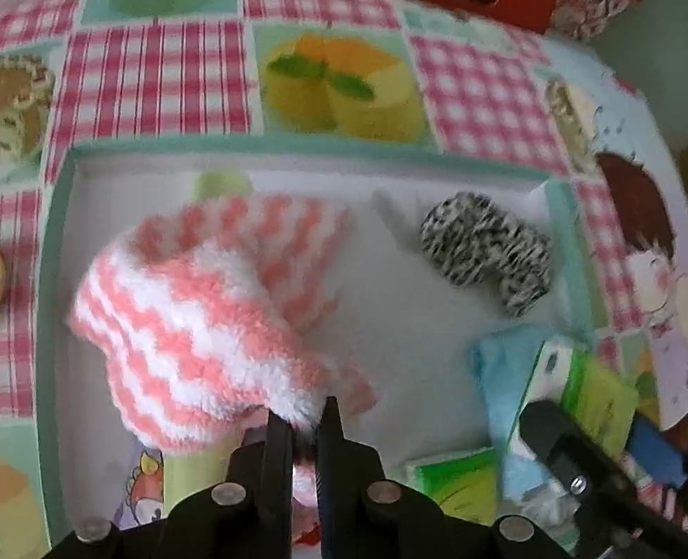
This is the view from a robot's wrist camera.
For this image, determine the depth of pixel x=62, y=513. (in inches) around 5.4 in
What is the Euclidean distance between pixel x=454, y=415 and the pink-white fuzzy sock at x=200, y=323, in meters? around 0.157 m
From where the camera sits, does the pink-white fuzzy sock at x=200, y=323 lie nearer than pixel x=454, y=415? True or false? true
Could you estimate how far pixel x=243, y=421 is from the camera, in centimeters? around 11.9 cm
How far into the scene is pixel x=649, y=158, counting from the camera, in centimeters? around 35.4 cm
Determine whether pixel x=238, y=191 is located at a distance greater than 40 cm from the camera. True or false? false
